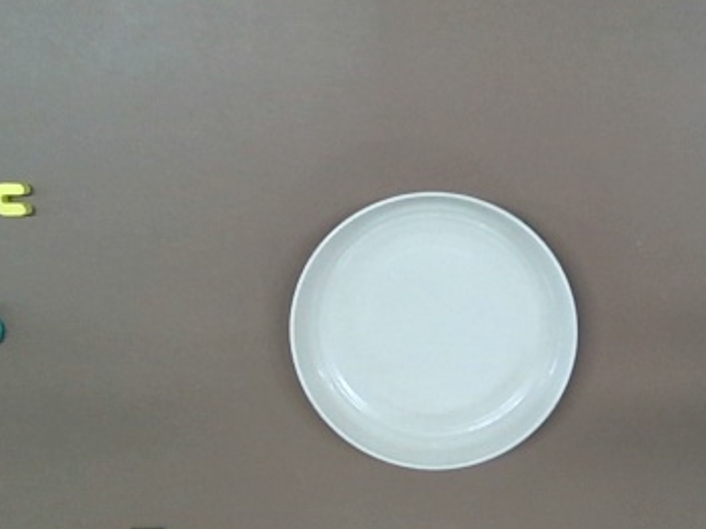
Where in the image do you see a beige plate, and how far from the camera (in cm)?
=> (434, 333), 55.3 centimetres
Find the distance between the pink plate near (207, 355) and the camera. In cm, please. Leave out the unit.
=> Pink plate not found.
